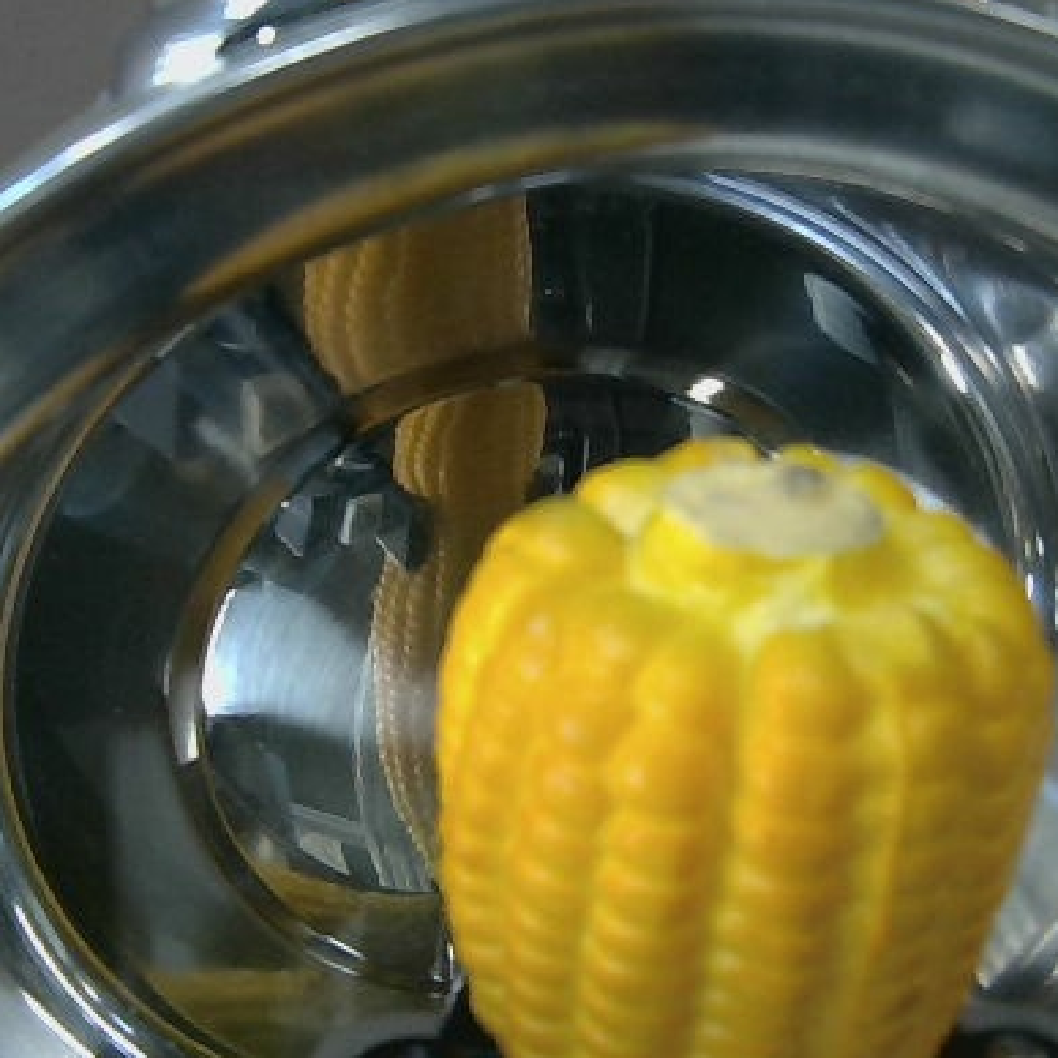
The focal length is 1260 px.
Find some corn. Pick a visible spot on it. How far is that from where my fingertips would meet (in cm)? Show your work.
Where the fingertips would meet: pixel (669, 950), depth: about 16.0 cm
Corn: pixel (743, 691), depth: about 9.4 cm
Ahead = object depth - fingertip depth = 9.4 - 16.0 = -6.6 cm
Right of the fingertips: about 0.1 cm
Down from the fingertips: about -4.4 cm
Distance = sqrt(ahead^2 + right^2 + down^2) = sqrt((-6.6)^2 + 0.1^2 + (-4.4)^2) = 7.9 cm
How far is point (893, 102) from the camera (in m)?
0.129
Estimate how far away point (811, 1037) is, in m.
0.103
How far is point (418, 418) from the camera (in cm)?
21.5
